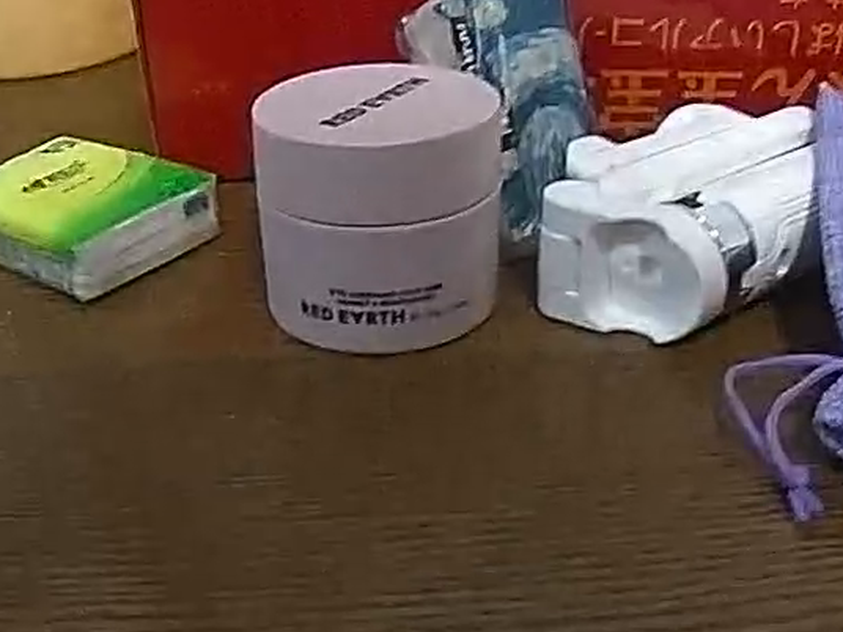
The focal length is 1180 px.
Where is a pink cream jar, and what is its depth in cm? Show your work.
Pixel: (376, 228)
Endpoints: (258, 209), (499, 209)
Size in pixels = 499 − 258 = 241 px
Physical size ≈ 5.1 cm
Depth = focal length × physical size / size in pixels = 1180 × 5.1 / 241 = 25.0 cm
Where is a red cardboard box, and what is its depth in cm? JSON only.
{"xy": [832, 73], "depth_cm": 31.9}
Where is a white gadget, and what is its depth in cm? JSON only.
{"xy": [675, 216], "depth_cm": 24.6}
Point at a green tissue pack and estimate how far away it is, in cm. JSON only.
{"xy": [76, 211], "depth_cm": 27.3}
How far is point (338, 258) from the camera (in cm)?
24.0
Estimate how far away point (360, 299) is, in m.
0.25
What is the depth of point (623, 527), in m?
0.21
